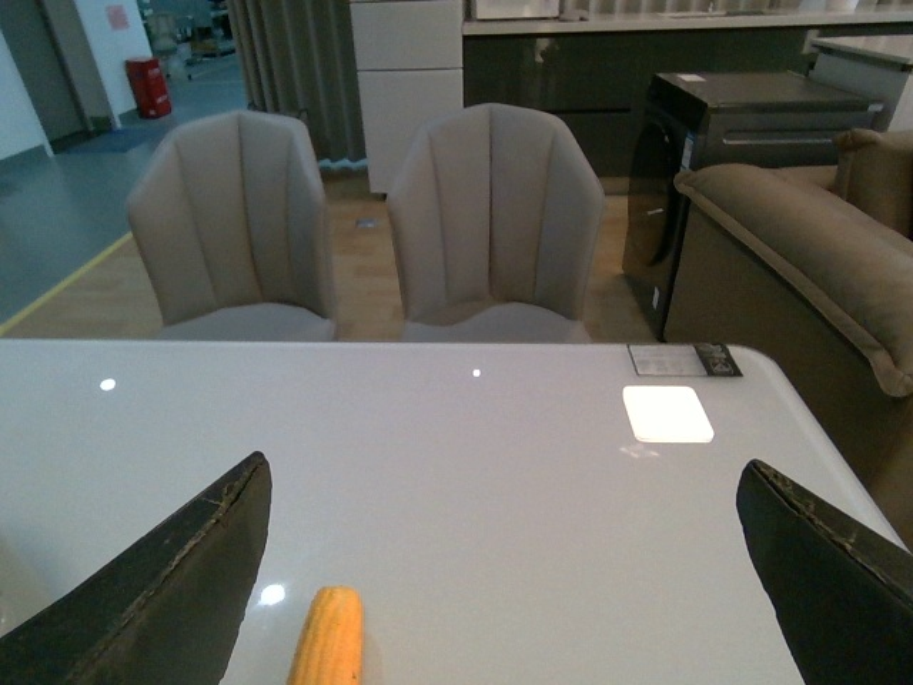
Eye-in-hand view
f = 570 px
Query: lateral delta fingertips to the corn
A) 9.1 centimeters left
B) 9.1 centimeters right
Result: A
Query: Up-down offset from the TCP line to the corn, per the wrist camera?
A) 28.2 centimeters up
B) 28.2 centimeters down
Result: B
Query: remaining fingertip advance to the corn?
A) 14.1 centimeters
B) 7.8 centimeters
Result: A
